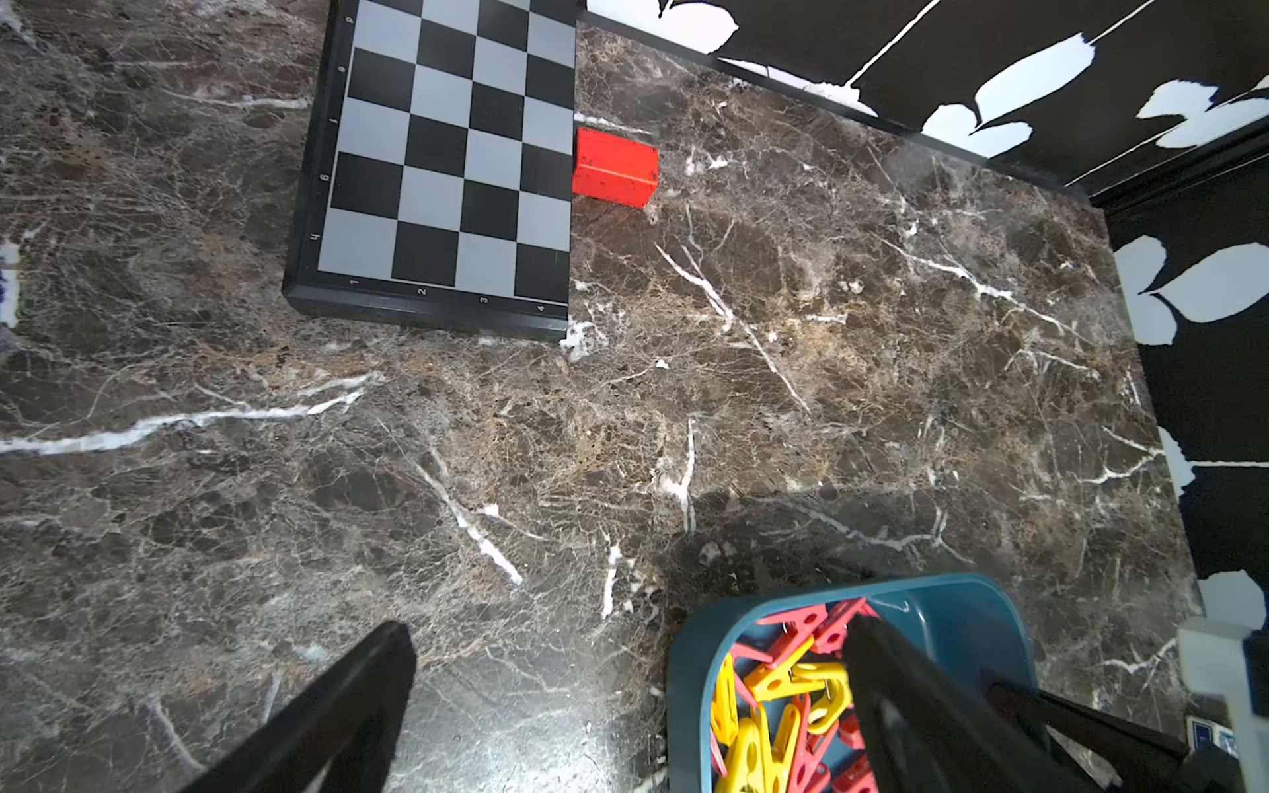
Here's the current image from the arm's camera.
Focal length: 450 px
Query: Ranking the objects by how close they appear to the image's bottom edge, closest first, does the small red block at <618, 166> rank above the yellow clothespin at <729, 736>?
Result: no
Query: Tearing strips off a print of this image starting at its top, which of the yellow clothespin or the small red block at <618, 166> is torn away first?
Result: the small red block
